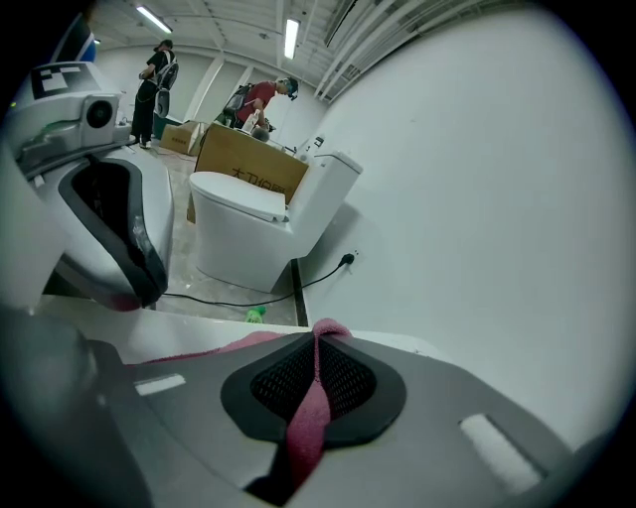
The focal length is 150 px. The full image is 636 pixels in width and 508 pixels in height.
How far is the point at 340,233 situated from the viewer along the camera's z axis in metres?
0.671

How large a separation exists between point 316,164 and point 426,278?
594mm

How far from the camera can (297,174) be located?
0.793 m

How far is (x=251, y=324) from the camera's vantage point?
0.115 metres

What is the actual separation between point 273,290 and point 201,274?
0.390m

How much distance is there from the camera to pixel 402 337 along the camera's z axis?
0.163 metres

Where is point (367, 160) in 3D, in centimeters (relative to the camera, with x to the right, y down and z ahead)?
(25.1, -50.7, 66.9)

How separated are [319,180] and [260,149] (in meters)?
0.509

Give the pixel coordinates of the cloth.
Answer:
(304, 426)

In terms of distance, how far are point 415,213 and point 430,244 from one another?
109 millimetres

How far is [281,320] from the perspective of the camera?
685 mm

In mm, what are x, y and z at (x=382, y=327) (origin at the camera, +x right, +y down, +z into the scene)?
(169, 183, 359)

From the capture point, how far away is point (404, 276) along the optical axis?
1.160ft

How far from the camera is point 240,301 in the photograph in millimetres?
660

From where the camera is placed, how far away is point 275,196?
685mm

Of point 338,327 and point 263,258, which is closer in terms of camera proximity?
point 338,327

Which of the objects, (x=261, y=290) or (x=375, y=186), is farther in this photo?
(x=261, y=290)

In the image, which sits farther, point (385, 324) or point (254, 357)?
point (385, 324)
